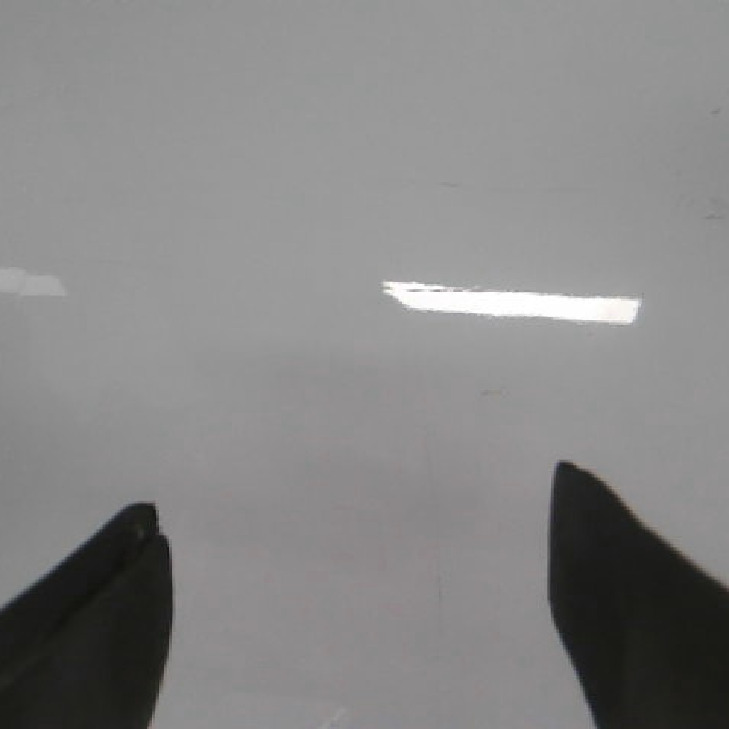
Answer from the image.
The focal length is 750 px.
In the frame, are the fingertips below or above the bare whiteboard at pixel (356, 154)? below
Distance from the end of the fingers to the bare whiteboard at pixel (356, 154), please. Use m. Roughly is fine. 0.28
